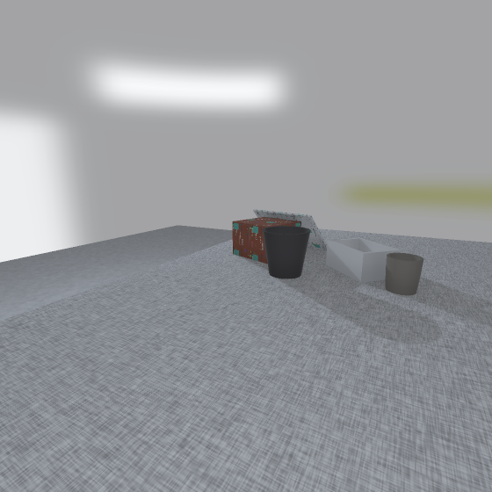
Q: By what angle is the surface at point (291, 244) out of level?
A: Approximately 81°.
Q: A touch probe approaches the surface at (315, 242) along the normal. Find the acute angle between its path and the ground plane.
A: Approximately 42°.
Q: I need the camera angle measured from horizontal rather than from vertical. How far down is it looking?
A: Approximately 13°.
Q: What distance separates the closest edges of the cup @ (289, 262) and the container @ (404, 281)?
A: Approximately 0.122 m.
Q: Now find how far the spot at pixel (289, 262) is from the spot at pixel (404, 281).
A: Approximately 0.171 m.
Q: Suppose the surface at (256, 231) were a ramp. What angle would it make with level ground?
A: Approximately 90°.
